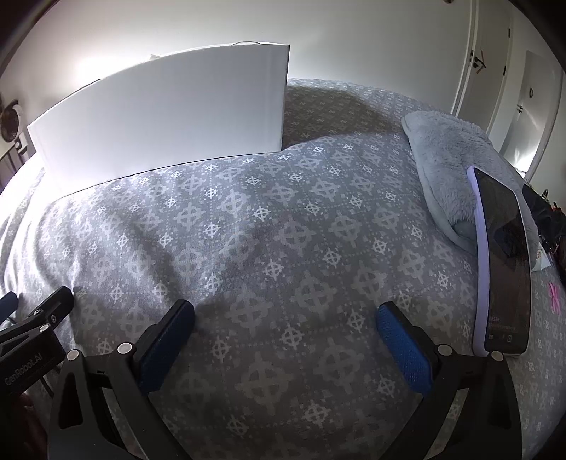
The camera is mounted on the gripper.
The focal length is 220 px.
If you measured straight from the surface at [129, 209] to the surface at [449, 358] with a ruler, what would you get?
24 cm
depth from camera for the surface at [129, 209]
16 cm
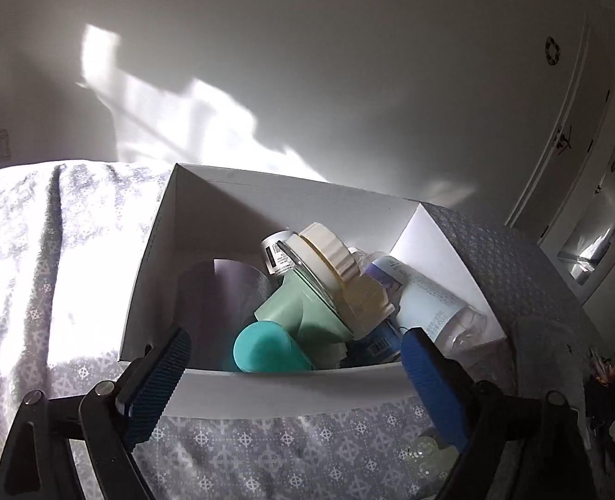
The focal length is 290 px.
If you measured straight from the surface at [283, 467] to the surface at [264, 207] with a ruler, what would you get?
26 cm
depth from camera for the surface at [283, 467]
19 cm
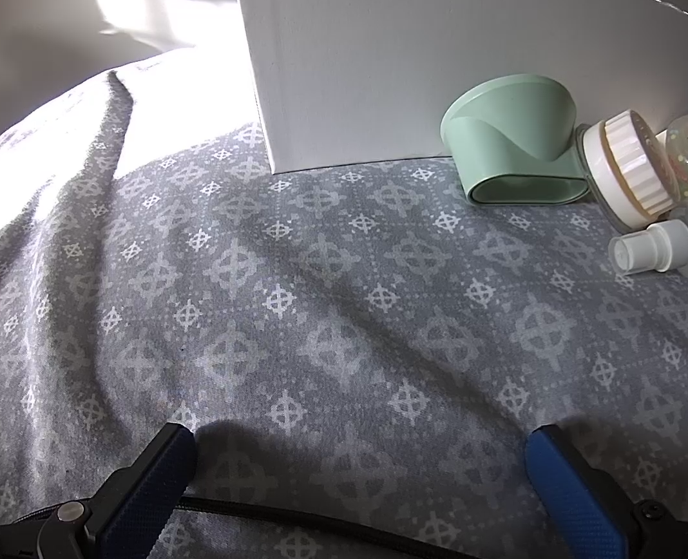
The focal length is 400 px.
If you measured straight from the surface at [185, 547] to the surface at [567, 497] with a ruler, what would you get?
11 cm
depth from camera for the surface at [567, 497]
7 cm
